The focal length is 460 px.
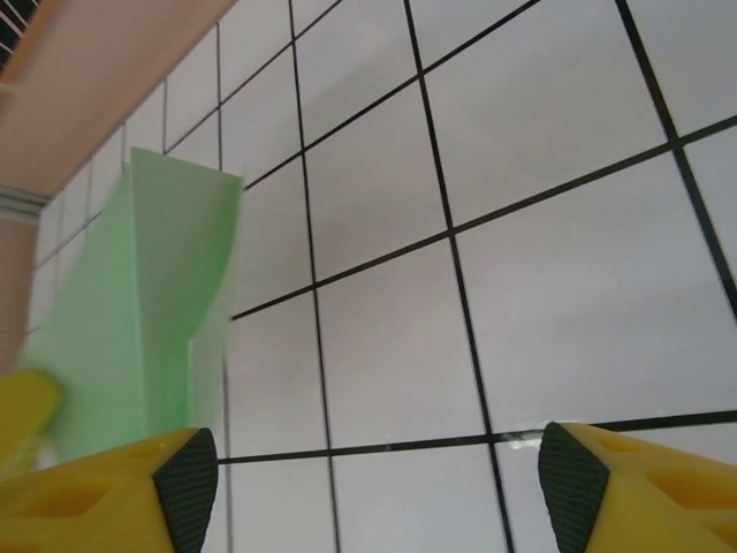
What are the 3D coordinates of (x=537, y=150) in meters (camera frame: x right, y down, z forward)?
(0.078, -0.061, 0.210)

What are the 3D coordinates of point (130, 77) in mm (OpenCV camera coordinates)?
(-278, -239, 528)

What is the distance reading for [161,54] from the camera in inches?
19.40

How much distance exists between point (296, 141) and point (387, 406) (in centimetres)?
19.7

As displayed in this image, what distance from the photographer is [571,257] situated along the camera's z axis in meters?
0.192

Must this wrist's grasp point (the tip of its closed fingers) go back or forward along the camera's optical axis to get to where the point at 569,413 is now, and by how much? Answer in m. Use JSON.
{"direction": "forward", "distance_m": 0.090}

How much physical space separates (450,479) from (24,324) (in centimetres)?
74.5

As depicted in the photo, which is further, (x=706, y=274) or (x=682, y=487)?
(x=706, y=274)

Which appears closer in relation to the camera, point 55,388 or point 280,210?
point 55,388

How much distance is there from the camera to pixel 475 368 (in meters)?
0.212

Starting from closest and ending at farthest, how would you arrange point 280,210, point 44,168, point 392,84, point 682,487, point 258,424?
1. point 682,487
2. point 392,84
3. point 258,424
4. point 280,210
5. point 44,168

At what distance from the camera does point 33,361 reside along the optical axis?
0.165 meters

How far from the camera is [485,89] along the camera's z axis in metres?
0.233

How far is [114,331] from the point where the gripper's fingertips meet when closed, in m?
0.118

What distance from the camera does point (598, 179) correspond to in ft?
0.625

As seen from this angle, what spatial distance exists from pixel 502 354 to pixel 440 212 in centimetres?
8.0

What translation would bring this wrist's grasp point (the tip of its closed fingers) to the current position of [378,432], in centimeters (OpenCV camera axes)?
(0.3, 4.6, 14.8)

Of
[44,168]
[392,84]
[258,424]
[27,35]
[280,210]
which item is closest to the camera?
[392,84]

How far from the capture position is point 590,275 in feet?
0.612

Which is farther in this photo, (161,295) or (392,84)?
(392,84)

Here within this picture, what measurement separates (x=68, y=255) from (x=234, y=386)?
432 mm

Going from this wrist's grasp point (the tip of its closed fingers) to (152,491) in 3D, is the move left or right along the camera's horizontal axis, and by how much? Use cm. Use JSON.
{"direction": "left", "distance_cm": 3.5}

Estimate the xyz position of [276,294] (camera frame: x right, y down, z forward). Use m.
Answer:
(-0.063, 0.009, 0.313)

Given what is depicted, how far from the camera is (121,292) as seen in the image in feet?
0.535

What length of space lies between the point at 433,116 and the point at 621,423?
0.578 ft

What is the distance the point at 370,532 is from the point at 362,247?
155 mm

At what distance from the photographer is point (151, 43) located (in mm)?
487
